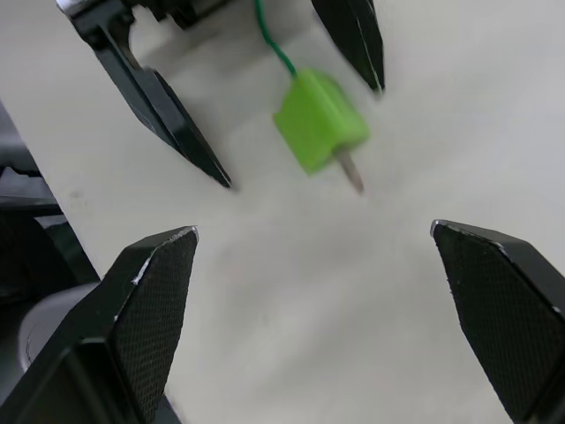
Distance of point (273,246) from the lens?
5.5 inches
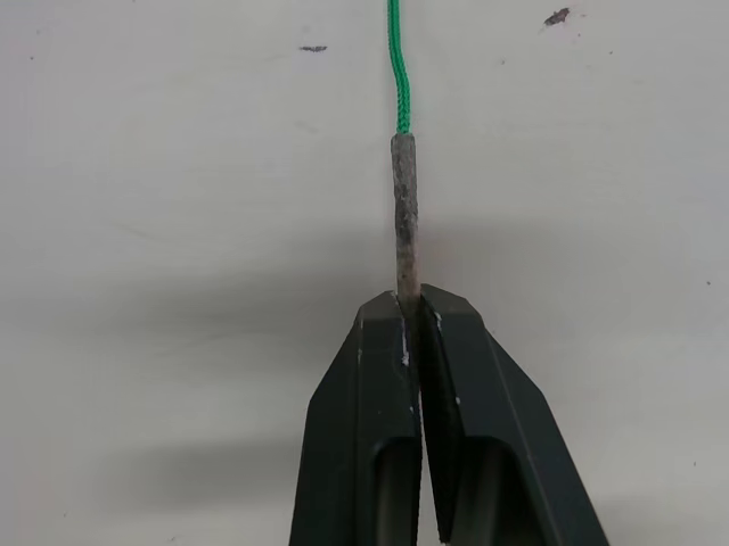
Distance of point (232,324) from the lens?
4.0 inches
